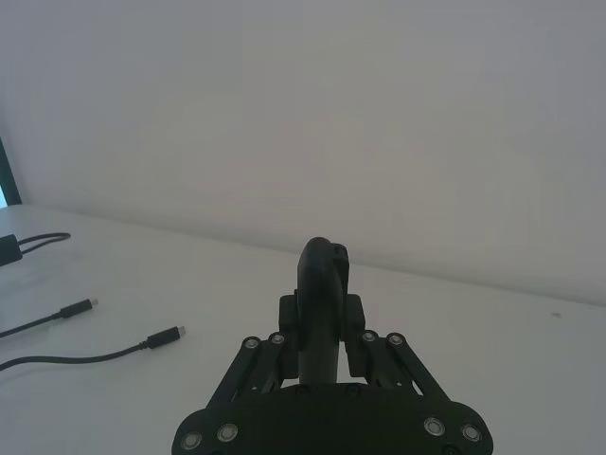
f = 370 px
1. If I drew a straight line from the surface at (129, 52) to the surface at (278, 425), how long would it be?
22 in
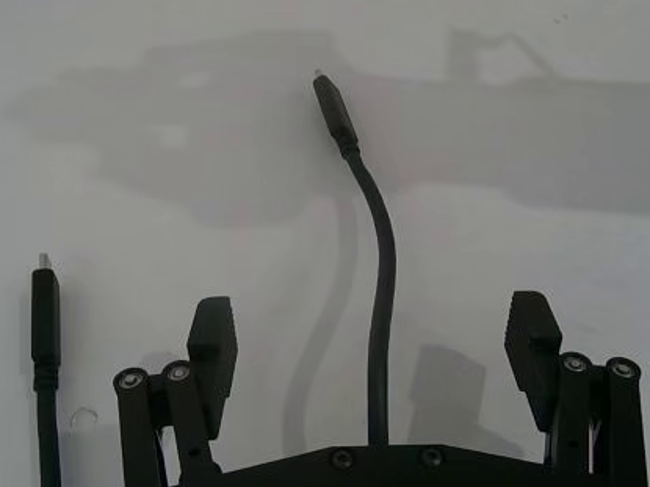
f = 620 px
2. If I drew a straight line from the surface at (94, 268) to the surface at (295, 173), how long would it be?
3 in
